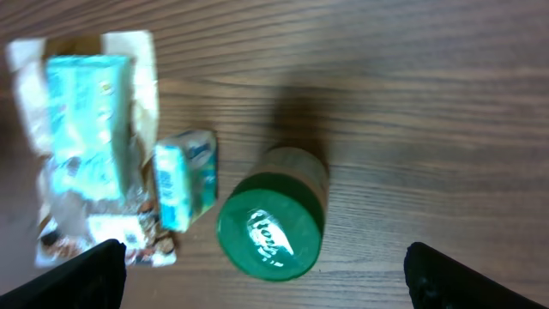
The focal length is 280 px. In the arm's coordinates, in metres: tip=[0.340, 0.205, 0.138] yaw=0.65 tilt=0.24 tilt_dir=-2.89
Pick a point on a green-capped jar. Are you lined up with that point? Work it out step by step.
Green-capped jar: at (273, 211)
Where the gripper would land: (312, 139)
Error right in the picture ≈ -0.013 m
Error up in the picture ≈ -0.019 m
Picture right, in the arm's axes = (cos(yaw), sin(yaw)) = (cos(0.65), sin(0.65)) = (0.796, 0.605)
Picture up, in the arm's axes = (-sin(yaw), cos(yaw)) = (-0.605, 0.796)
Move = error right * picture right + error up * picture up = -0.013 * (0.796, 0.605) + (-0.019) * (-0.605, 0.796) = (0.001, -0.023) m
Goal = tip + move = (0.340, 0.205) + (0.001, -0.023) = (0.341, 0.182) m
Distance to move = sqrt(0.001^2 + (-0.023)^2) = 0.023 m
Lined up (within 0.02 m)? 0.023 >= 0.02, so no
